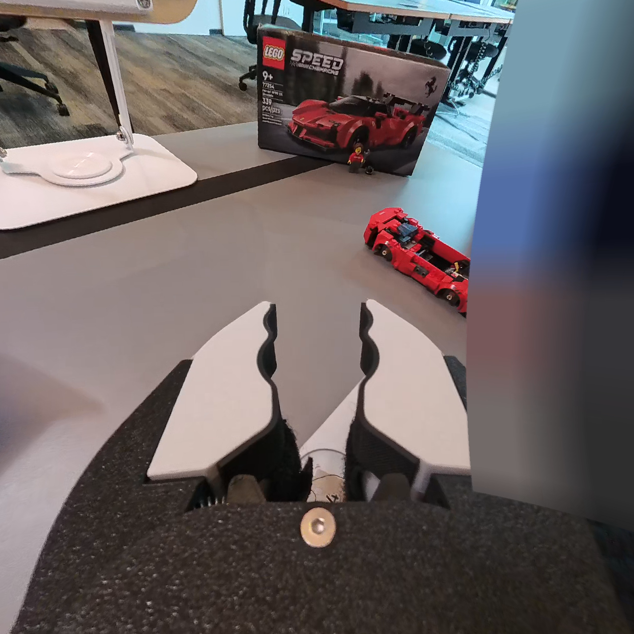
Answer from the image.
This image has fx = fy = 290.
From the camera's point of view, which is nearer: the spot at pixel (119, 56) or the spot at pixel (181, 450)?
The spot at pixel (181, 450)

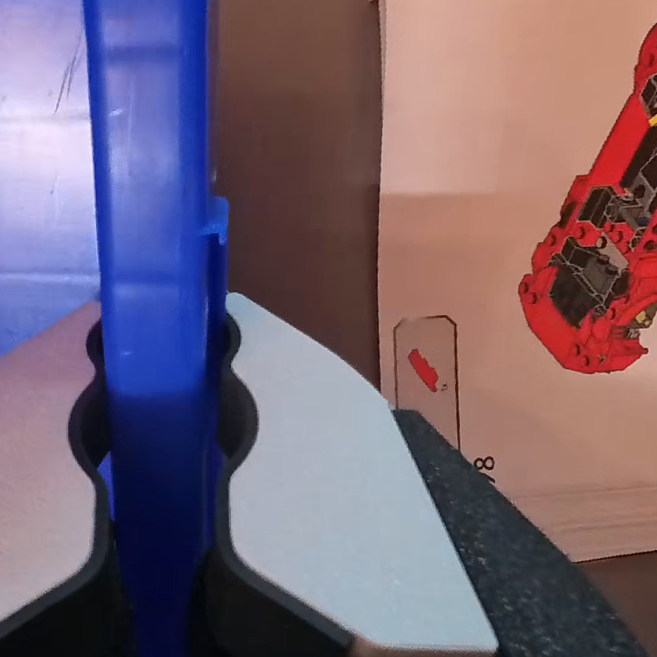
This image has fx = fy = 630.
From the camera's point of view, which is nearer: the spot at pixel (164, 249) or the spot at pixel (52, 306)?
The spot at pixel (164, 249)

